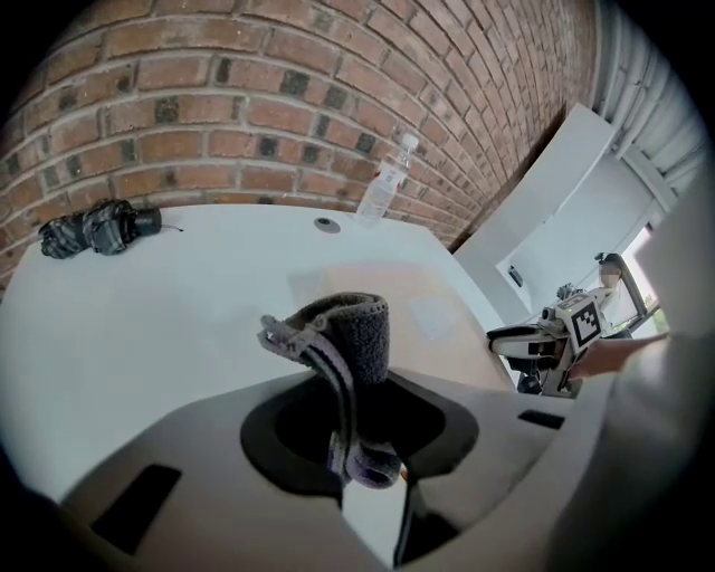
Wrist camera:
**What's the distance to point (478,311) from the camera position?**
I'd say 42.0 cm.

**Judging by depth only, is point (485,260) nearer to the viewer than the cloth seen at (349,342)? Answer yes or no.**
No

**Check whether point (507,276) lies at a greater depth than point (299,266). Answer yes or no.**
Yes

**Estimate how far from the lens point (234,225) is.**
24.3 cm from the camera.

**quick q: point (212,288) under 40 cm from the cam? Answer yes or no.**
Yes

**Need depth of point (307,155) from the camera.**
Around 28.1 cm.

**Distance from point (507,276) to the cloth seen at (349,342)?**
Close to 130.0 cm.

